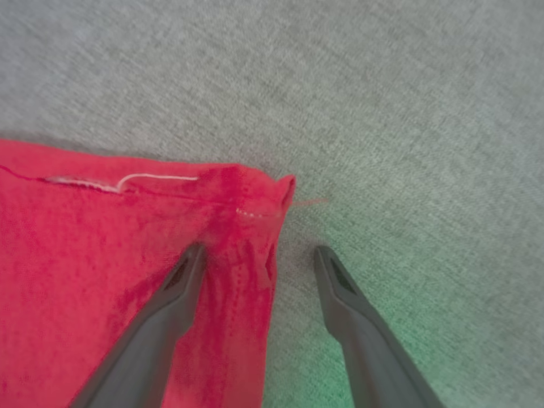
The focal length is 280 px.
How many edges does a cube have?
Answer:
Twelve edges
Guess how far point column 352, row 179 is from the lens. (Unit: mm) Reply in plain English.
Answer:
Its depth is about 99 mm.
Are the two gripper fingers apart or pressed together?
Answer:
The gripper fingers are apart.
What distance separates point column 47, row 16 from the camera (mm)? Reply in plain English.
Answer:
Point column 47, row 16 sits about 90 mm away.
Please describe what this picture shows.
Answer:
The picture shows the corner of a red cloth lying on a plain grey surface, with two dark gripper fingers reaching in from the bottom edge.
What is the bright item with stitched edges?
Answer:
A piece of red fabric
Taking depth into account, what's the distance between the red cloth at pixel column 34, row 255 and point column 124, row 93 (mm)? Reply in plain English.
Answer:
roughly 61 mm
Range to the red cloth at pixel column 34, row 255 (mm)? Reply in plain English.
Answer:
Approximately 84 mm.
